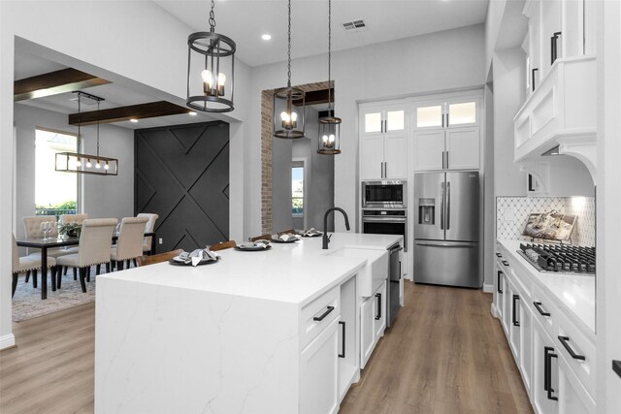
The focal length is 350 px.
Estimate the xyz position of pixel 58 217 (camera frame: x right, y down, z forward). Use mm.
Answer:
(-4822, 204, 6719)

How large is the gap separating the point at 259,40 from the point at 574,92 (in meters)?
4.50

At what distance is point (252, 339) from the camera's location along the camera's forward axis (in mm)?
1369

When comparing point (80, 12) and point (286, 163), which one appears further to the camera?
point (286, 163)

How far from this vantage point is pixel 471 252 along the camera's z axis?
189 inches

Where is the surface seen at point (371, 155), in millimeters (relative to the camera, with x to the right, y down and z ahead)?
(949, -805, 5492)

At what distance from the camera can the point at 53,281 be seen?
181 inches

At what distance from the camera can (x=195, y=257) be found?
2047 mm

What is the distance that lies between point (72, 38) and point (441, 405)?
4210mm

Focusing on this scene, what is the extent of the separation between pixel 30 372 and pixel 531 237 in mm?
4175

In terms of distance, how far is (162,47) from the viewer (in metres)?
4.26

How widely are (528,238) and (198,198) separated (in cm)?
639

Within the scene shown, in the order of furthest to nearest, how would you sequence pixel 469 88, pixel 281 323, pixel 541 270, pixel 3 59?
pixel 469 88 > pixel 3 59 > pixel 541 270 > pixel 281 323

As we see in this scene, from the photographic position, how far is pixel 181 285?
1.56m

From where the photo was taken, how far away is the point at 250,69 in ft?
20.1

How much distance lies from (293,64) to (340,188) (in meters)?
2.23

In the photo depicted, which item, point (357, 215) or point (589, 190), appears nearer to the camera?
point (589, 190)

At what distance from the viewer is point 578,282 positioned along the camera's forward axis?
166cm

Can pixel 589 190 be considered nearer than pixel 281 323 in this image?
No

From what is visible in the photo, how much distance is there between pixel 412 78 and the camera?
16.7 feet

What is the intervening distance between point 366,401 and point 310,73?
16.1ft

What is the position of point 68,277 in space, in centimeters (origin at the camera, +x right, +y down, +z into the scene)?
(-380, 111, 551)

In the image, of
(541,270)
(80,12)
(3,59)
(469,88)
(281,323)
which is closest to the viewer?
(281,323)
